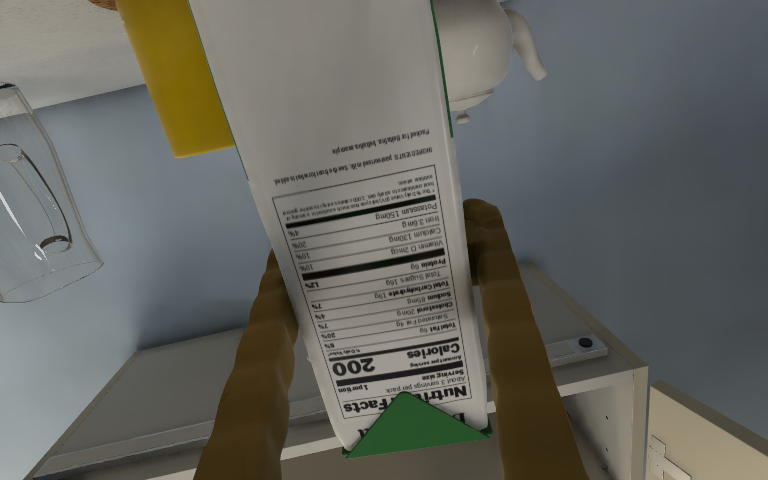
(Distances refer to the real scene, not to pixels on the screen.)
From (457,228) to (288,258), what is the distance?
0.050 metres

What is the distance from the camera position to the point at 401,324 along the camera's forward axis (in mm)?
118

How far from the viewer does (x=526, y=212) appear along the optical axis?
70.1 centimetres

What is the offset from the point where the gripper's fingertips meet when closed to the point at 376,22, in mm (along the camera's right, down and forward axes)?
(-2, -52, -85)

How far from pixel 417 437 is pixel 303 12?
0.446 feet

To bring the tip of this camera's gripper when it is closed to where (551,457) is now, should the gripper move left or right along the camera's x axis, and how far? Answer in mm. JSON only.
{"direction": "right", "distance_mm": 25}

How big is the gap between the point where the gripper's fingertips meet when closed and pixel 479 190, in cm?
54.2

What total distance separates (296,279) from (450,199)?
52mm

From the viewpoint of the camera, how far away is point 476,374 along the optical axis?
0.126m

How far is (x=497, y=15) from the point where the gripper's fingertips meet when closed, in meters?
0.372

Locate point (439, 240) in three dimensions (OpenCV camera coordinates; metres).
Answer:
(0.016, 0.000, 0.108)

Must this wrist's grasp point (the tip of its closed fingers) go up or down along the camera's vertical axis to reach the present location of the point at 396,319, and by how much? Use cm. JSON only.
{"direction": "down", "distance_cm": 2.4}

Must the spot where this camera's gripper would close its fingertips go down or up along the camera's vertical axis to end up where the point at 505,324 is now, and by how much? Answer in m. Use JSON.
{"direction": "down", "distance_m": 0.019}

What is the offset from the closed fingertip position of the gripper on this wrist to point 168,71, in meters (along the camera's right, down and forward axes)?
(-0.124, -0.098, 0.042)

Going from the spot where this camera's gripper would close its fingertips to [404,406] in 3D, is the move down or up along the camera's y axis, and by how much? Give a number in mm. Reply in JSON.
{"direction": "down", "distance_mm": 56}

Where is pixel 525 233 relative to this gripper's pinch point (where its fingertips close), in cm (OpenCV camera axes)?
(26.9, -1.3, 54.2)

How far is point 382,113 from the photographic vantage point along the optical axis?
0.095 m

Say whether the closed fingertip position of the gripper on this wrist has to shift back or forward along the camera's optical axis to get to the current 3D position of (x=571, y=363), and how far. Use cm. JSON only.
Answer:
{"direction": "forward", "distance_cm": 30.0}

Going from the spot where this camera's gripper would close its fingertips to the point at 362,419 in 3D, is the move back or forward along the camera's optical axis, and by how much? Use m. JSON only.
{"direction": "back", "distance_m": 0.040}

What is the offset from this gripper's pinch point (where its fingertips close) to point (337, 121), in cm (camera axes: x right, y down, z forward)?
(-1.3, -3.1, -7.7)
